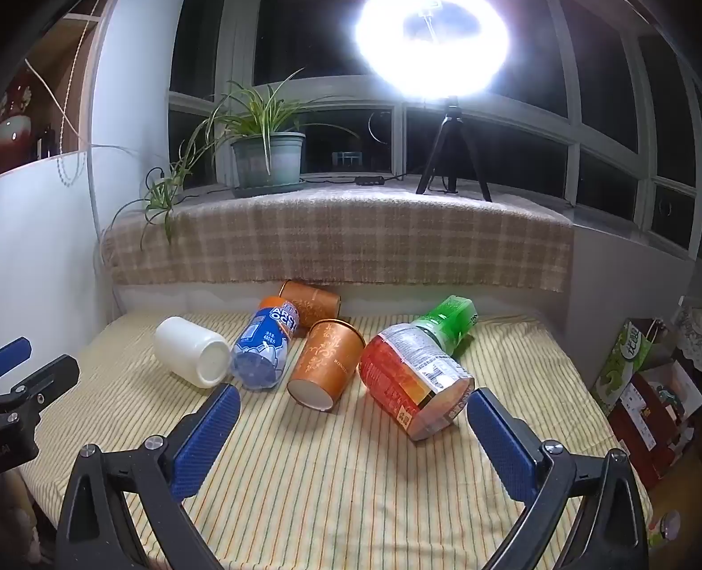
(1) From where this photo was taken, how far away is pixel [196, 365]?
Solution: ~10.4 in
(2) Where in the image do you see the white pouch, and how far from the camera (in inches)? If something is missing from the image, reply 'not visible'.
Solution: not visible
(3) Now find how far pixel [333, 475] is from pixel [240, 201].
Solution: ~15.6 in
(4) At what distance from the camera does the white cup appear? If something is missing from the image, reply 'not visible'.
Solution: ~10.6 in
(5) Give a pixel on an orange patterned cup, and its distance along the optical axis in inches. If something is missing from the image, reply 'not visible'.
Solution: [326, 361], 10.7 in
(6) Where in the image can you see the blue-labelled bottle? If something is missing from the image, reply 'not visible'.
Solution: [264, 348]
